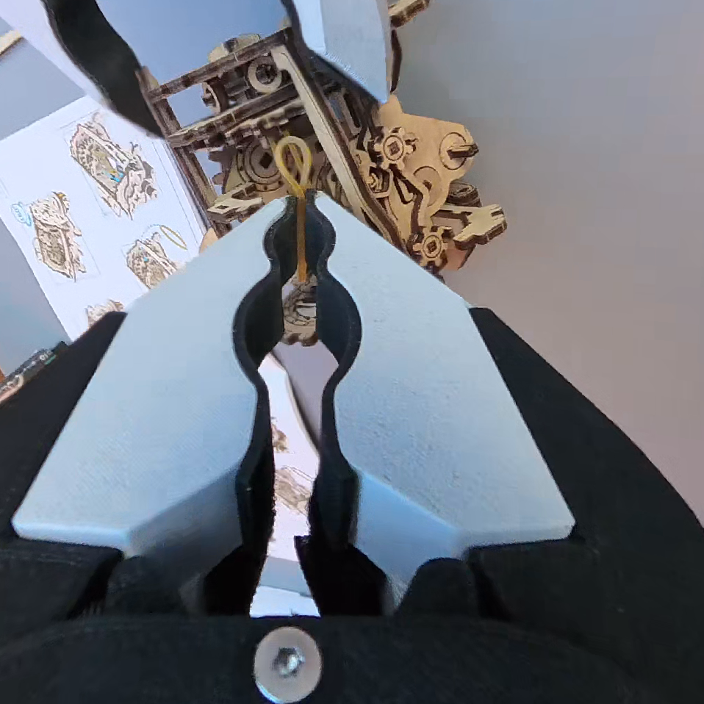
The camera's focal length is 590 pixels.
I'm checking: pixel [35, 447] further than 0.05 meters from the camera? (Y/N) Y
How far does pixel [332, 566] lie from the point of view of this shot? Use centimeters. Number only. 35.0
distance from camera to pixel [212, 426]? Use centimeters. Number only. 7.8
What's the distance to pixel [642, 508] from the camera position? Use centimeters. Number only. 7.3
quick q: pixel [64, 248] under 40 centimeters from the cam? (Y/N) Y
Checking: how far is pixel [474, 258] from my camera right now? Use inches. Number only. 8.3
